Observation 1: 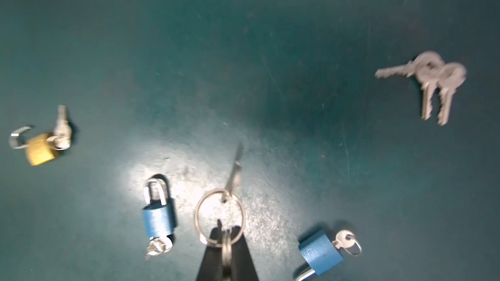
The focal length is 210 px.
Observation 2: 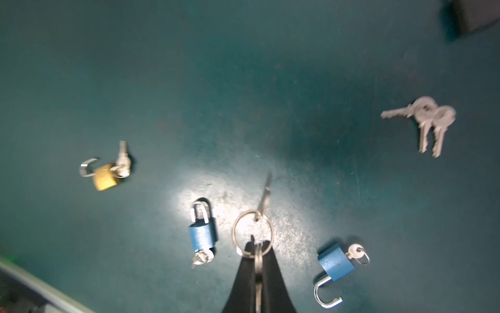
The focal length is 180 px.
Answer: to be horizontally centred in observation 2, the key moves left.
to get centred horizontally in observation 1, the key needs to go left.
